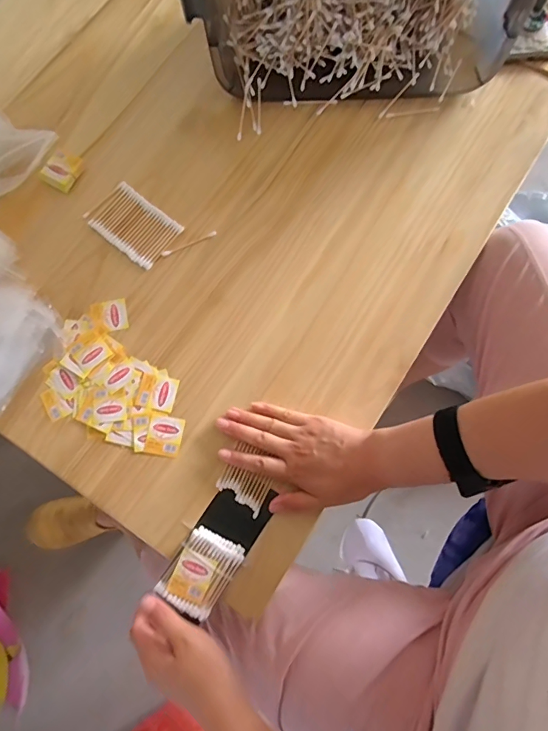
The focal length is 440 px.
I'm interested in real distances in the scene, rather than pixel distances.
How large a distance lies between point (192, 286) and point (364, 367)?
0.756 feet

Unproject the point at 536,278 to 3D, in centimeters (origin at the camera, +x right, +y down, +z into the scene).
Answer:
(29.0, -9.7, 48.7)

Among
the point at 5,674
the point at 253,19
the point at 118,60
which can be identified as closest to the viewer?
the point at 253,19

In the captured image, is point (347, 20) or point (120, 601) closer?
point (347, 20)

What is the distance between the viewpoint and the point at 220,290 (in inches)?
21.21

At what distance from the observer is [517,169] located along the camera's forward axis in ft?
1.852

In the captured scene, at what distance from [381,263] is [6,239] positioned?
46.7 cm

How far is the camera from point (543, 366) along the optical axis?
1.555ft

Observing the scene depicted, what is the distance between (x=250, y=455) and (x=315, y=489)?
0.078m

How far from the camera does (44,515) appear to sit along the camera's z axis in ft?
2.907

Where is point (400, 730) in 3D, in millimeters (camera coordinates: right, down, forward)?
(109, 314, 379)

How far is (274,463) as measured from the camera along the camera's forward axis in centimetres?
46.7

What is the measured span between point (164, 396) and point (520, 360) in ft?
1.336

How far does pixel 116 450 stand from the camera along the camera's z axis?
495 mm

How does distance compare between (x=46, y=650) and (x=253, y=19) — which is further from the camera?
(x=46, y=650)

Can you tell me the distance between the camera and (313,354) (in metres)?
0.530

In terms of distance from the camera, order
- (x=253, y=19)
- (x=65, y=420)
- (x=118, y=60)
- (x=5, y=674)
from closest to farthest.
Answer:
(x=65, y=420) < (x=253, y=19) < (x=118, y=60) < (x=5, y=674)

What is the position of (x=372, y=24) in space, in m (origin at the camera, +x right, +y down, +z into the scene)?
(0.124, -0.429, 0.554)

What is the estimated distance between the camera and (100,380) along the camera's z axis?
510 millimetres

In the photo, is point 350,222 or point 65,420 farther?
point 350,222

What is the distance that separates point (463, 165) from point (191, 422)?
0.484 metres

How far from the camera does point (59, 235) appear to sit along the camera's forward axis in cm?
55.3

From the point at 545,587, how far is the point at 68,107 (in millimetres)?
783
